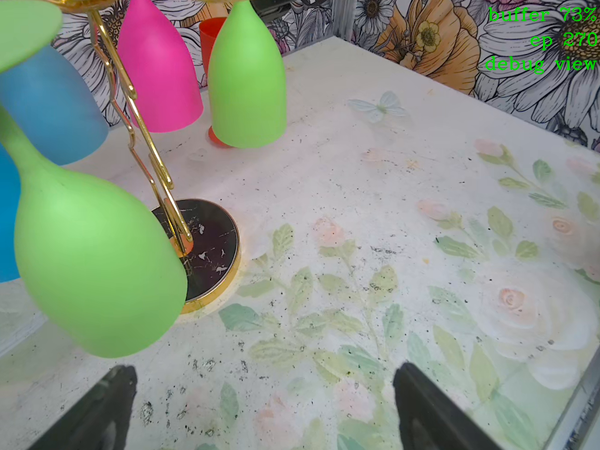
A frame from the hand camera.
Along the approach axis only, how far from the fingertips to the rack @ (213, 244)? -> Approximately 27.4 cm.
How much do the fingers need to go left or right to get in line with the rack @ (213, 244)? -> Left: 6.3 cm.
